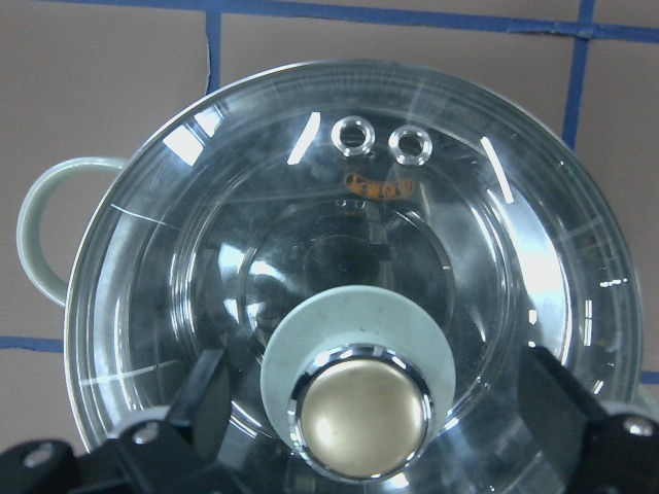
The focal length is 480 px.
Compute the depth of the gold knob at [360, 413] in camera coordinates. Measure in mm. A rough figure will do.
141
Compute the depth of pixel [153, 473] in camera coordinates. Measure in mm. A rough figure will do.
85
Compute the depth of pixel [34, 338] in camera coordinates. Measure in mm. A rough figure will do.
340
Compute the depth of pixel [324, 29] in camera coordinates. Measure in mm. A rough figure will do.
309
